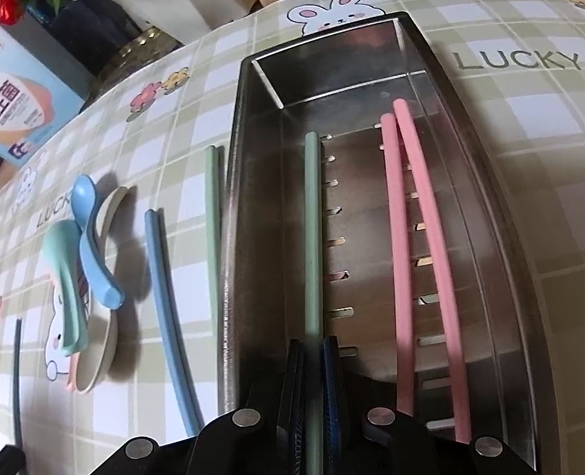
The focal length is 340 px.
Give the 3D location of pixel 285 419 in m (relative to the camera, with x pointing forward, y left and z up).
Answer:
(0.074, 0.002, -0.044)

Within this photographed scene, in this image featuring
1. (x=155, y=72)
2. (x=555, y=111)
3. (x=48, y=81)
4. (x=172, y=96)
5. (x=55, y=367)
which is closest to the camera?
(x=555, y=111)

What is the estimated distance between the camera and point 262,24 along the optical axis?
0.28 meters

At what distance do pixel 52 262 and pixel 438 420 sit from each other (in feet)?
0.84

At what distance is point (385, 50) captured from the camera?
0.17 meters

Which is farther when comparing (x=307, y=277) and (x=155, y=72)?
(x=155, y=72)

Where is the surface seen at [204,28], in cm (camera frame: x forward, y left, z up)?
(34.2, 10.6, 24.9)

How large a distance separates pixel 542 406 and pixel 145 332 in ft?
0.59

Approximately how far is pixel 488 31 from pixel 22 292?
0.46 m

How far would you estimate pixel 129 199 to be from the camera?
0.23 m

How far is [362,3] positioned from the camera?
0.794 feet

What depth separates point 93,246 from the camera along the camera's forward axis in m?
0.18

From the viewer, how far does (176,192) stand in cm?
20.9

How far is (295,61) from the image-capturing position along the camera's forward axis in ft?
0.58

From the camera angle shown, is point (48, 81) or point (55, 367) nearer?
point (55, 367)

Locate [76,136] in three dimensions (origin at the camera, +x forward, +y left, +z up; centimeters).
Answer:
(35.4, 27.1, 13.2)

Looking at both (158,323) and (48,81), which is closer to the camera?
(158,323)

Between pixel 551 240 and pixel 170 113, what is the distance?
10.95 inches

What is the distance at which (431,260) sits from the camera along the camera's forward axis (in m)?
0.13

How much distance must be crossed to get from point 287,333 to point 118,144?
250 mm

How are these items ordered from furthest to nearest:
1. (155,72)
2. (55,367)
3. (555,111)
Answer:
(155,72) → (55,367) → (555,111)

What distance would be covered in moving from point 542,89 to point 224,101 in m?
0.21

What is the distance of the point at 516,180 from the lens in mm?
127
